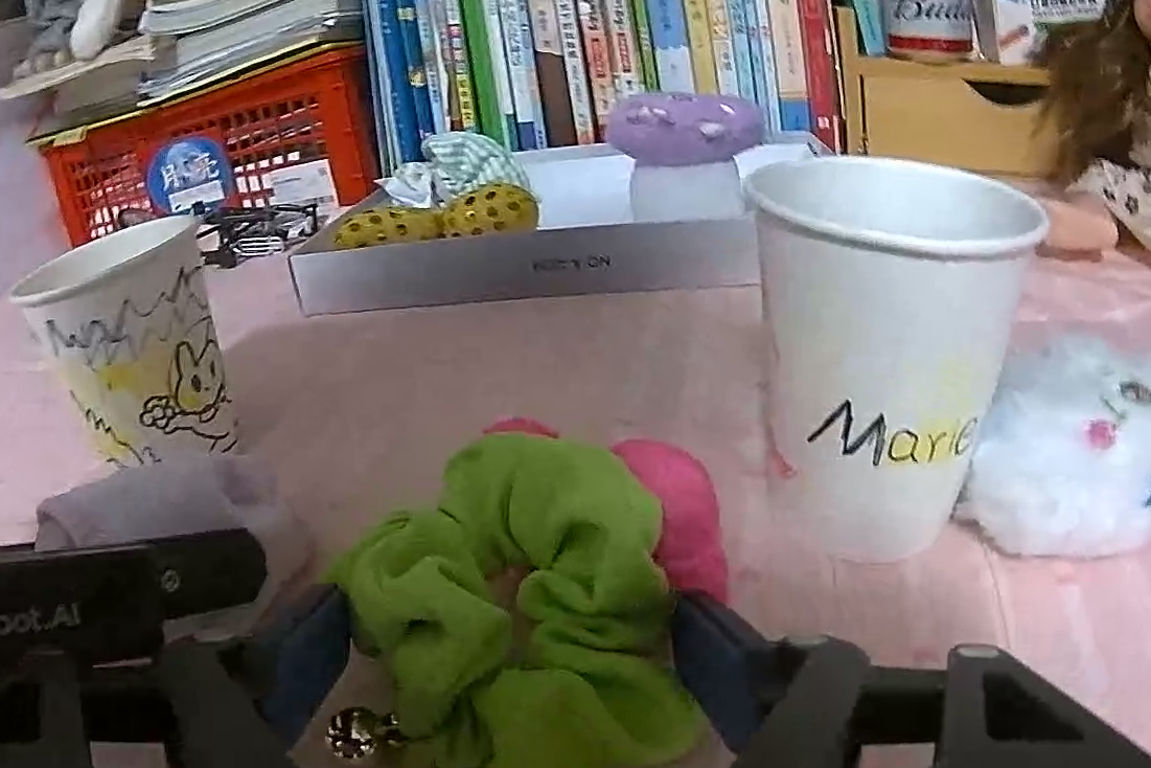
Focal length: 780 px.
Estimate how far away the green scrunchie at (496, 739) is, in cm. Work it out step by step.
Physical span ≈ 4.8 cm
Edges: (390, 668), (658, 568)
Span in pixels = √((658 − 390)² + (668 − 568)²) = 286 px
Distance = focal length × physical span ÷ span in pixels = 780 × 4.8 ÷ 286 = 13.1 cm
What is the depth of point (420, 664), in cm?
12.2
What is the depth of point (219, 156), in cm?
62.9
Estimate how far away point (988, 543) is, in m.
0.180
